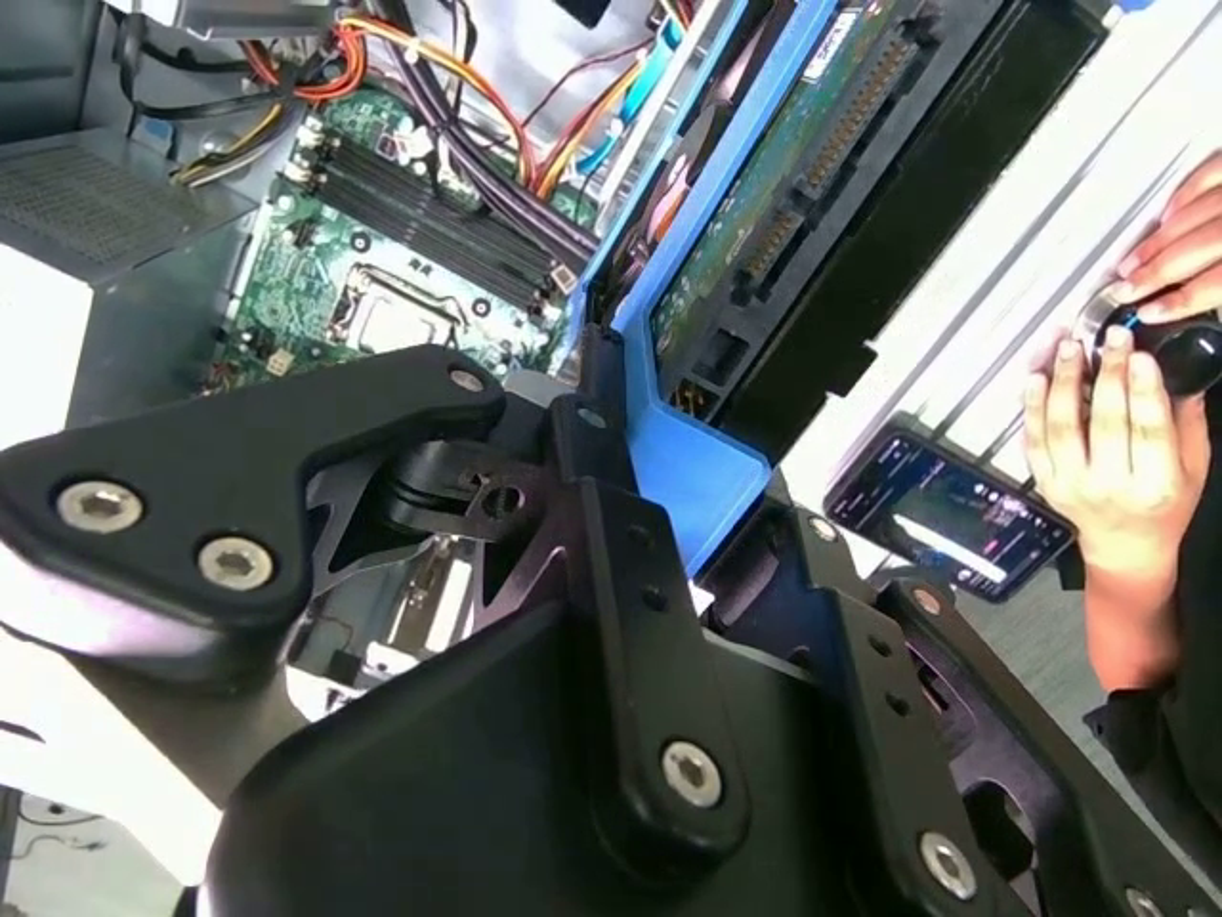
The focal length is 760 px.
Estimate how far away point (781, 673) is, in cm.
9.2
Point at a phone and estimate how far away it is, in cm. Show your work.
Location: (913, 497)
Edge pixels: (921, 566), (981, 469)
Span in pixels = sqrt((981 - 921)**2 + (566 - 469)**2) = 114 px
True span ~ 8.0 cm
Depth = focal length * true span / span in pixels = 760 * 8.0 / 114 = 53.3 cm
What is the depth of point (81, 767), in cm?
6.6
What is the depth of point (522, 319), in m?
0.44
